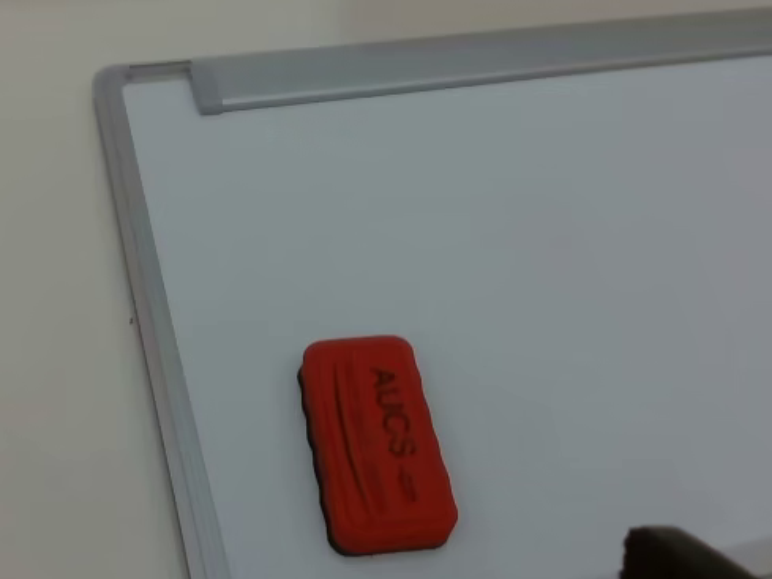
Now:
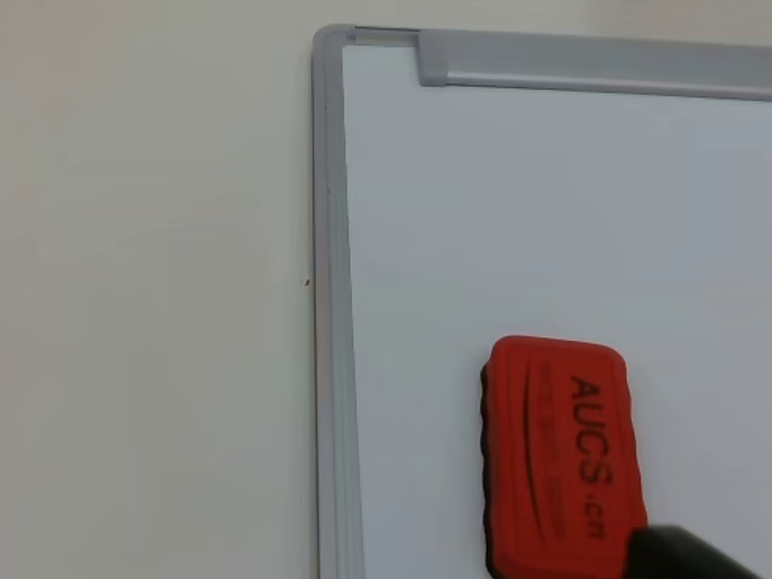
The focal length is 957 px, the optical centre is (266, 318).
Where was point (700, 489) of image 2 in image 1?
[484, 439]
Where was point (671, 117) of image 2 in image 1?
[418, 112]
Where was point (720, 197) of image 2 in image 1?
[467, 180]
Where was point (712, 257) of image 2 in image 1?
[468, 235]
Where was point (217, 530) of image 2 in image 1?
[97, 568]
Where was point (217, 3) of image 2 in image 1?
out of view
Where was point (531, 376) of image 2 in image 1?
[338, 373]
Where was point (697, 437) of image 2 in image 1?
[476, 395]
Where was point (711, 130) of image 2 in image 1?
[451, 118]
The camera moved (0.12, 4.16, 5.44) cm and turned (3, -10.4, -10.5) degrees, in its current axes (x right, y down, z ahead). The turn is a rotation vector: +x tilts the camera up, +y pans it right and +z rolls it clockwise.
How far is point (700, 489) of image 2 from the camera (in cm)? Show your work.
Match in image 1: (484, 439)
Lens distortion: small
With the camera's turn undone = (484, 439) rotated by (-3, 10.4, 10.5) degrees = (646, 556)
Disparity in y = 556 - 489 = 67 px
Pixels from centre = 556 - 318 = 238 px
Depth = (focal length * move down - pixels from centre * move ahead) / disparity = (957 * 4.16 - 238 * 5.44) / 67 = (3981.12 - 1294.72) / 67 = 2686.4 / 67 = 40.1 cm
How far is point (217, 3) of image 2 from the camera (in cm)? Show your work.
Match in image 1: out of view, so can't triangulate
Depth ~ 59.8 cm
